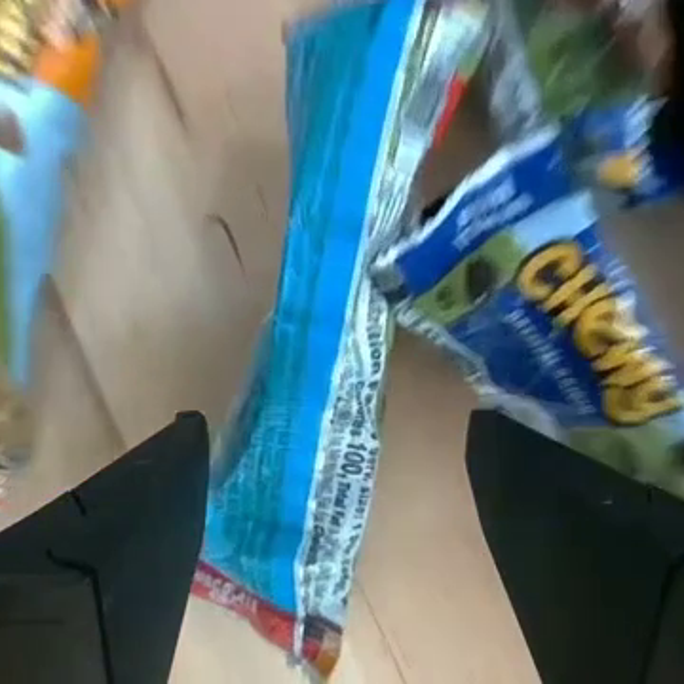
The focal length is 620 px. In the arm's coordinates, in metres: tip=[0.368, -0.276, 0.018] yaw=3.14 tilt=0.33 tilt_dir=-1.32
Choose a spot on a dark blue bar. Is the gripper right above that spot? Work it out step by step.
Dark blue bar: at (548, 301)
Going straight down, the gripper lands at: (353, 444)
Offset right in the image ≈ 0.031 m
Offset up in the image ≈ 0.025 m
Image right, in the arm's axes = (cos(yaw), sin(yaw)) = (cos(3.14), sin(3.14)) = (-1.000, 0.002)
Image up, in the arm's axes = (-sin(yaw), cos(yaw)) = (-0.002, -1.000)
Move = offset right × image right + offset up × image up = 0.031 × (-1.000, 0.002) + 0.025 × (-0.002, -1.000) = (-0.031, -0.025) m
Goal = tip + move = (0.368, -0.276) + (-0.031, -0.025) = (0.337, -0.301) m
Distance to move = √((-0.031)² + (-0.025)²) = 0.040 m
Lined up (within 0.02 m)? 0.040 ≥ 0.02, so no
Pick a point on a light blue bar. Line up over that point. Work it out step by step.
Light blue bar: at (331, 325)
Going straight down, the gripper lands at: (353, 444)
Offset right in the image ≈ -0.004 m
Offset up in the image ≈ 0.021 m
Image right, in the arm's axes = (cos(yaw), sin(yaw)) = (cos(3.14), sin(3.14)) = (-1.000, 0.002)
Image up, in the arm's axes = (-sin(yaw), cos(yaw)) = (-0.002, -1.000)
Move = offset right × image right + offset up × image up = -0.004 × (-1.000, 0.002) + 0.021 × (-0.002, -1.000) = (0.004, -0.021) m
Goal = tip + move = (0.368, -0.276) + (0.004, -0.021) = (0.372, -0.297) m
Distance to move = √(0.004² + (-0.021)²) = 0.021 m
Lined up to begin with (within 0.02 m)? 0.021 ≥ 0.02, so no
